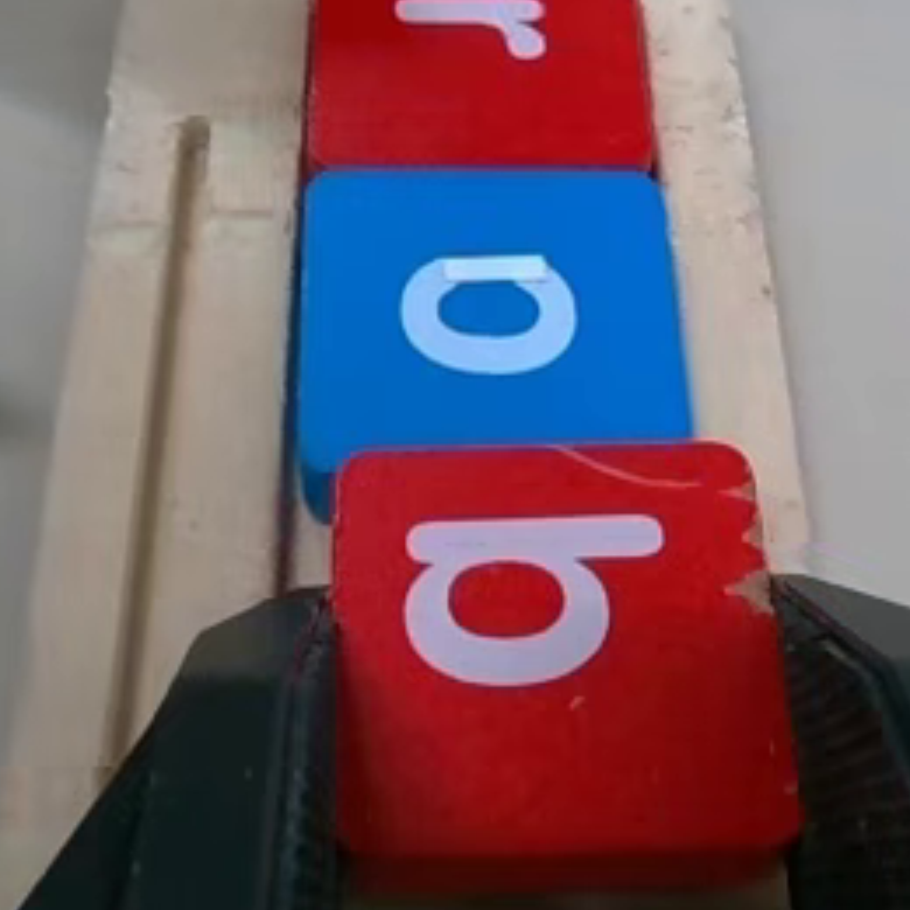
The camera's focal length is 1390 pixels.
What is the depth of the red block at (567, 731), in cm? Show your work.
Physical span ≈ 3.1 cm
Endpoints: (558, 450), (572, 887)
Apparent span = √((572 - 558)² + (887 - 450)²) = 437 px
Distance = focal length × physical span / apparent span = 1390 × 3.1 / 437 = 9.9 cm
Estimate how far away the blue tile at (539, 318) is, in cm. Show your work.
Physical span ≈ 3.3 cm
Endpoints: (298, 348), (676, 301)
Apparent span = √((676 - 298)² + (348 - 301)²) = 381 px
Distance = focal length × physical span / apparent span = 1390 × 3.3 / 381 = 12.0 cm
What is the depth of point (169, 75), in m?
0.137
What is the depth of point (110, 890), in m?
0.067
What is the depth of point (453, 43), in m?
0.133
